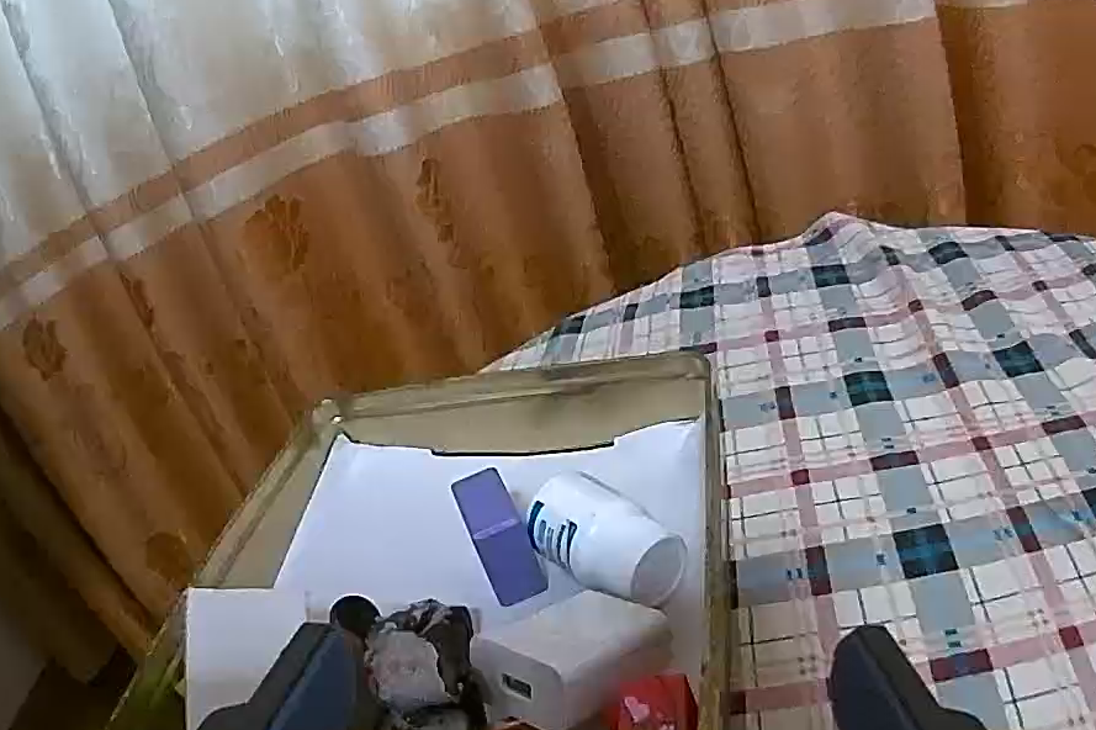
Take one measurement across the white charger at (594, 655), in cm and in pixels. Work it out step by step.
Actual span ~ 6.0 cm
Opposite edges: (487, 690), (672, 631)
Span in pixels = sqrt((672 - 487)**2 + (690 - 631)**2) = 194 px
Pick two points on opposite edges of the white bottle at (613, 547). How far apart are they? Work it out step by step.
Actual span ~ 6.1 cm
Opposite edges: (533, 500), (679, 586)
Span in pixels = sqrt((679 - 533)**2 + (586 - 500)**2) = 169 px
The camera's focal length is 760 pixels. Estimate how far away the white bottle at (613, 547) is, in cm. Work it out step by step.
Distance from the camera = focal length * actual span / span in pixels = 760 * 6.1 / 169 = 27.4 cm
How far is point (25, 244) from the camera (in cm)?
70.5
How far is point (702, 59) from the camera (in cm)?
54.7
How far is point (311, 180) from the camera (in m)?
0.69
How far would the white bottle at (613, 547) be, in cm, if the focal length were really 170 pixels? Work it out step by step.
Distance from the camera = focal length * actual span / span in pixels = 170 * 6.1 / 169 = 6.1 cm
